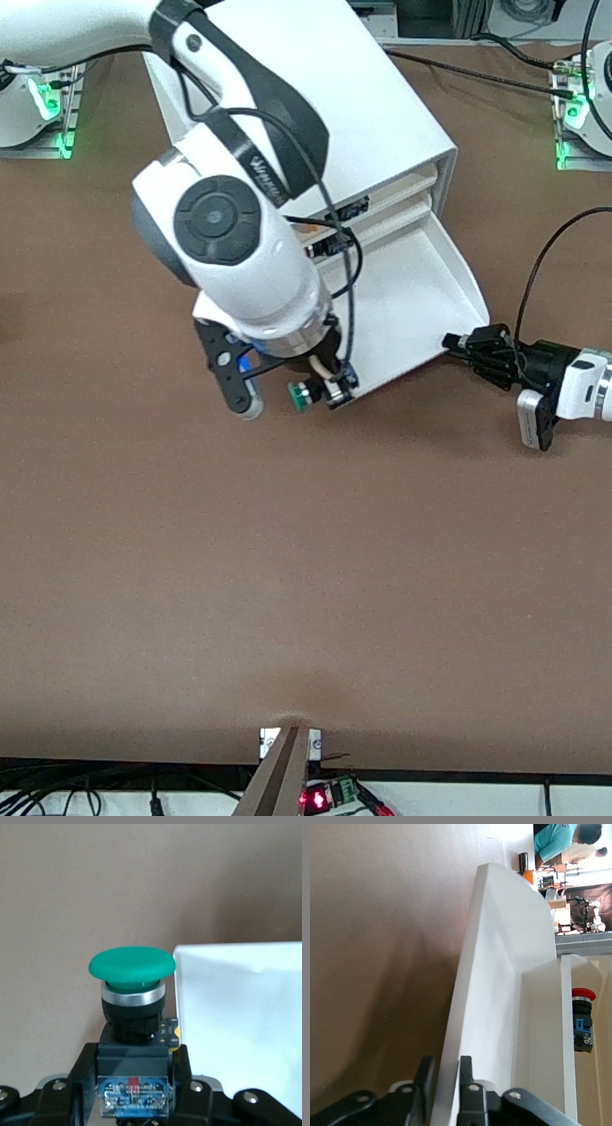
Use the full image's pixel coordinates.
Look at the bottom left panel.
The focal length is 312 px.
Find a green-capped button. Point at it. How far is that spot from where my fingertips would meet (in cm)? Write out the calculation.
Where the fingertips would meet: pixel (137, 1062), depth: about 16.4 cm
Green-capped button: pixel (133, 966), depth: about 13.0 cm
Ahead = object depth - fingertip depth = 13.0 - 16.4 = -3.4 cm
Right of the fingertips: about 0.0 cm
Down from the fingertips: about -5.3 cm
Total distance = sqrt(ahead^2 + right^2 + down^2) = sqrt((-3.4)^2 + 0.0^2 + (-5.3)^2) = 6.3 cm
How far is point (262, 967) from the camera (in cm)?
24.2
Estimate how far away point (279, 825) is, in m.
0.307
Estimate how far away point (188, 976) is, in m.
0.279
